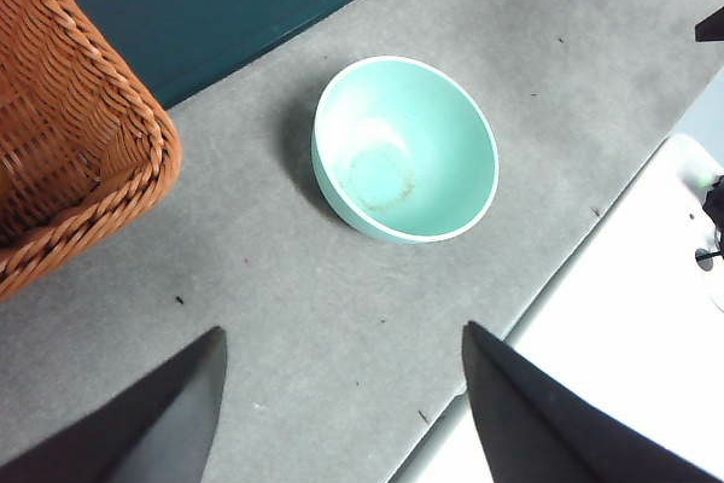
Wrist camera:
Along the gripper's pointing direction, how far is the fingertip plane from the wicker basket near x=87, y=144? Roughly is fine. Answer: 0.19 meters.
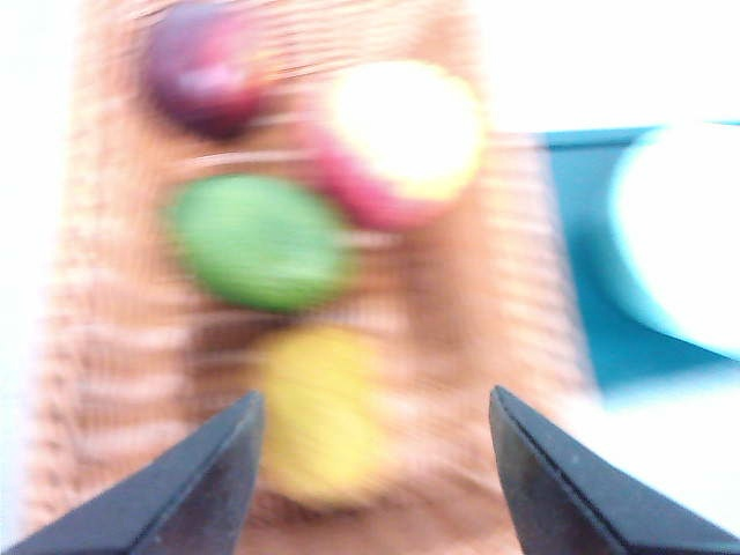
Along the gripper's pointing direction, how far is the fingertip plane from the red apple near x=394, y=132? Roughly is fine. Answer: 0.13 meters.
